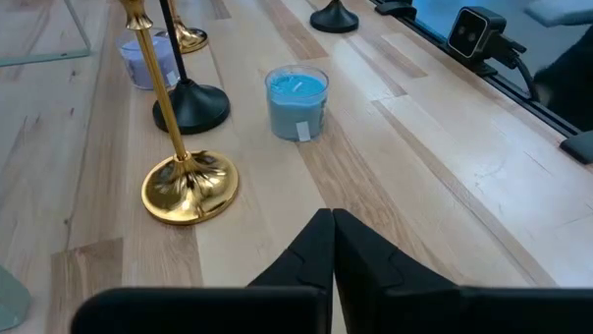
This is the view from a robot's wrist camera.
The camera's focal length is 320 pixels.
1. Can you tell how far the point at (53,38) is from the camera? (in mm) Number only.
426
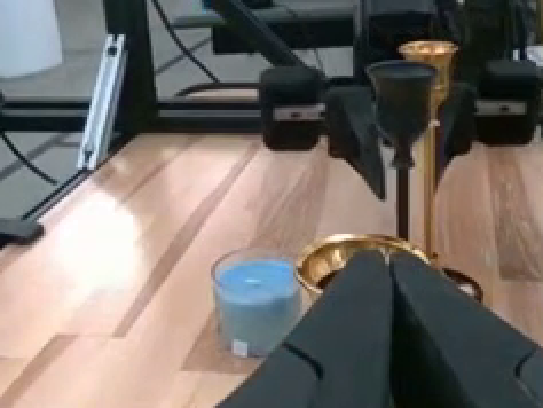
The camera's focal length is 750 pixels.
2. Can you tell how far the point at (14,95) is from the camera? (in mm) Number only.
905
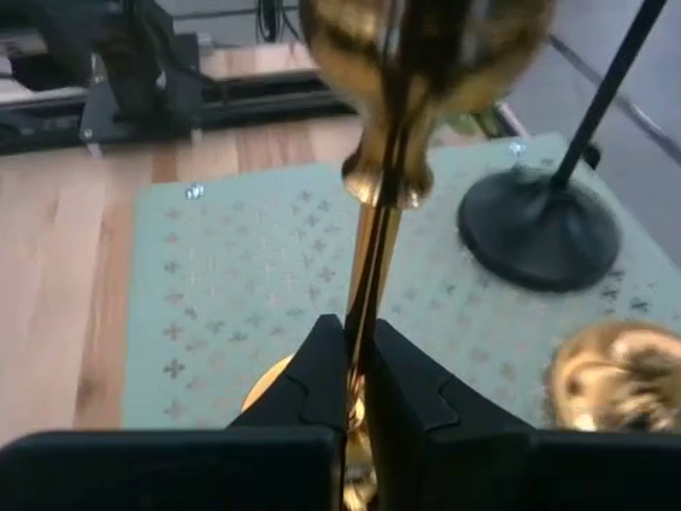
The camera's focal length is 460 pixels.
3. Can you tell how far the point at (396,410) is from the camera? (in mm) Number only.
70
